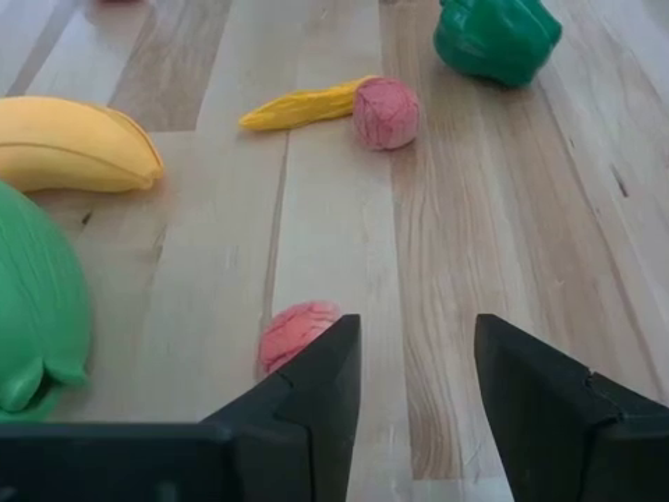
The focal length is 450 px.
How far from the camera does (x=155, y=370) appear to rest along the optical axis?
149 millimetres

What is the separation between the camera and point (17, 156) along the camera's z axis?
0.173m

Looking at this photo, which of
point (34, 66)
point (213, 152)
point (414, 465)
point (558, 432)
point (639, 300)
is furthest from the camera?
point (34, 66)

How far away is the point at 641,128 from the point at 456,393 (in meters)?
0.153

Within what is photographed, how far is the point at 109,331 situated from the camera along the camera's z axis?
15.8 centimetres

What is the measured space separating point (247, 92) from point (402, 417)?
167mm

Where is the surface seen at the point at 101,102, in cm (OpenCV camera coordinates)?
(-11.1, -7.1, 22.8)

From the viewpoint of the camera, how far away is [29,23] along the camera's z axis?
27.5 centimetres

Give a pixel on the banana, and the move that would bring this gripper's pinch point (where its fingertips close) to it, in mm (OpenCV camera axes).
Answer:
[41,144], offset (-126, -58, 65)

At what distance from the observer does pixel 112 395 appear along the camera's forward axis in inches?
5.72

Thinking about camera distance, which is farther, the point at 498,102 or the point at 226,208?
the point at 498,102

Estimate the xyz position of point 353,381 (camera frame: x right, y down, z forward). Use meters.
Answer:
(0.004, 0.025, 0.086)

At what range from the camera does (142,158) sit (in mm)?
180

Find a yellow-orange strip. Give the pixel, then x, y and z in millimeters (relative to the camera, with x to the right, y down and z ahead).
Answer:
[303,103], at (-13, -64, 201)

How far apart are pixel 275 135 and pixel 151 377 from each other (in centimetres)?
11.2

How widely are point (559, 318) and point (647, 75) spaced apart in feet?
0.502

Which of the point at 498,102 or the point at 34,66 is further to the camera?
the point at 34,66

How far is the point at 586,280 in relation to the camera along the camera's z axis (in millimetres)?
153

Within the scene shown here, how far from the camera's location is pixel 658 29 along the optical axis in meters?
0.234
